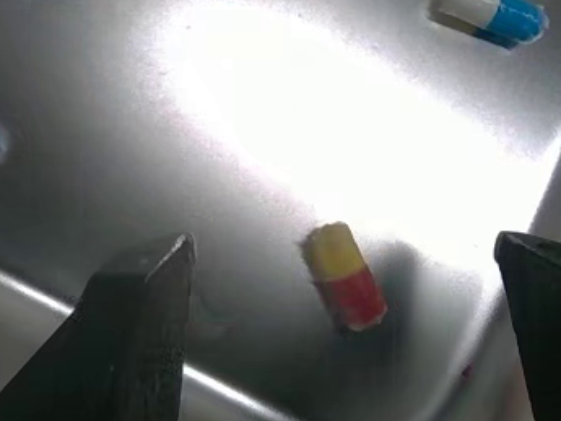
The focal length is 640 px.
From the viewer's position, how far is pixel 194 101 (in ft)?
0.378

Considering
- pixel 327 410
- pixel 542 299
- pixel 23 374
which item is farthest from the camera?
pixel 327 410

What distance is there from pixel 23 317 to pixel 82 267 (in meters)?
0.012

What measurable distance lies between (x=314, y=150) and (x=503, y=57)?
0.043 m

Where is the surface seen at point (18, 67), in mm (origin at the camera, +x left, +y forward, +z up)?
(45, 111, 25)

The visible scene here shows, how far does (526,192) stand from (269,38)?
0.058 metres

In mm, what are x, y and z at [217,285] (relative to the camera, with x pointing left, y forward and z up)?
(11, 114, -13)

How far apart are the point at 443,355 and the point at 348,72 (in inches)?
2.21

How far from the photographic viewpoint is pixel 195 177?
114 millimetres

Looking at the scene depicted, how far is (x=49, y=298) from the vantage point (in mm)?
109

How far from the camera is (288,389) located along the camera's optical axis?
0.115 metres

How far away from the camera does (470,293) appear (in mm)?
122

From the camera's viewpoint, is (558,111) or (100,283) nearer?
(100,283)

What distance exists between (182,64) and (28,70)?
0.087 feet

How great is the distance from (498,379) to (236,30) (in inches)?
3.17

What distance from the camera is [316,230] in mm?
117

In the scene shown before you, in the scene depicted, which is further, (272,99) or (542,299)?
(272,99)

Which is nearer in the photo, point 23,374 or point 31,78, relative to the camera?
point 23,374

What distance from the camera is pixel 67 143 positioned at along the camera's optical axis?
0.111m

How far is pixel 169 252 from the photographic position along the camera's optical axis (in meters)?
0.101

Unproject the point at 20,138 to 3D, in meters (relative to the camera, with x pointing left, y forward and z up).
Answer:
(0.044, 0.110, 0.012)

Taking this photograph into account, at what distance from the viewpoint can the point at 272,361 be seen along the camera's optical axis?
11.5 cm

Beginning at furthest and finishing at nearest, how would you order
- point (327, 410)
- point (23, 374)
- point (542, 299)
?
point (327, 410) → point (542, 299) → point (23, 374)
